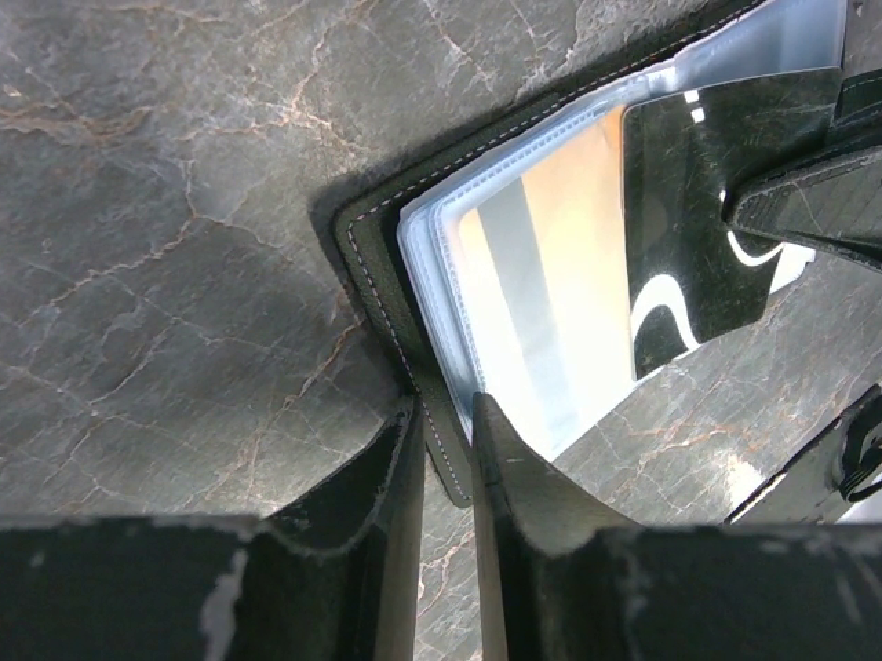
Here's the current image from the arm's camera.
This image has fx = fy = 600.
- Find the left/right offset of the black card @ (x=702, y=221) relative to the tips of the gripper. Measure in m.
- 0.071 metres to the right
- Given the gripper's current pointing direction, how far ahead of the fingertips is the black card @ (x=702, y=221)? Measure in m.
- 0.049 metres
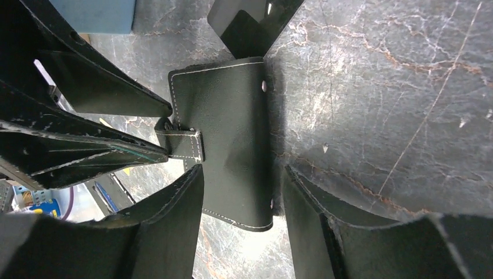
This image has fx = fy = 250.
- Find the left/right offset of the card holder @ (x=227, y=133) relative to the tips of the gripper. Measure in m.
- 0.010 metres to the left
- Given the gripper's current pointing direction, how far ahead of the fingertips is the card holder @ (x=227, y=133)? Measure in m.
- 0.020 metres
